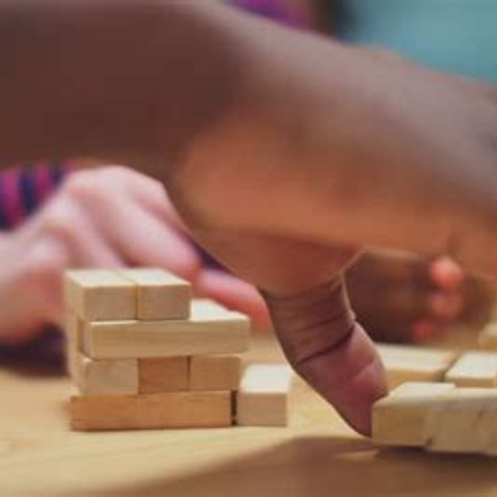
1. how wide would u say the jenga tower is
(A) 1.9 inches
(B) 2.8 inches
A
2. what is distance of the jenga tower to the camera
(A) 11.5 inches
(B) 17.9 inches
B
3. If you measured the jenga tower with a tape, what would you get along its longest side?
(A) 2.0 inches
(B) 2.8 inches
B
